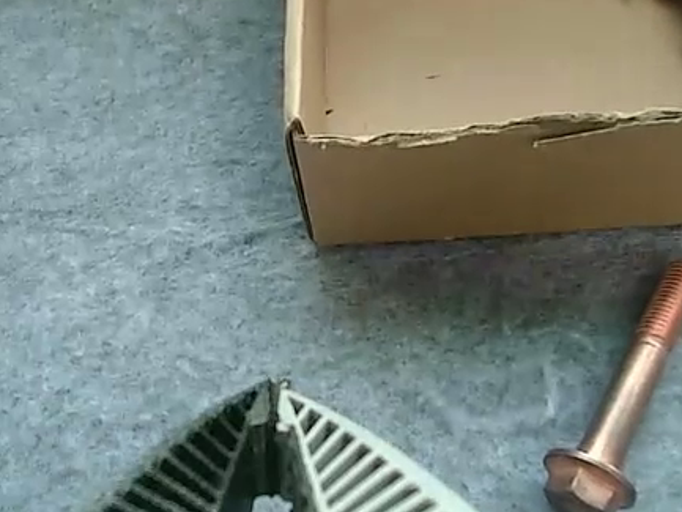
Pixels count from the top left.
<question>From the camera, how far is the point at (40, 405)?</question>
<answer>I'd say 18.9 cm.</answer>
<question>From the camera, how far is the point at (131, 13)?</question>
<answer>I'd say 26.8 cm.</answer>
<question>From the camera, how far is the point at (263, 254)?</question>
<answer>I'd say 20.7 cm.</answer>
<question>From the camera, how far is the point at (396, 227)?</question>
<answer>I'd say 19.6 cm.</answer>
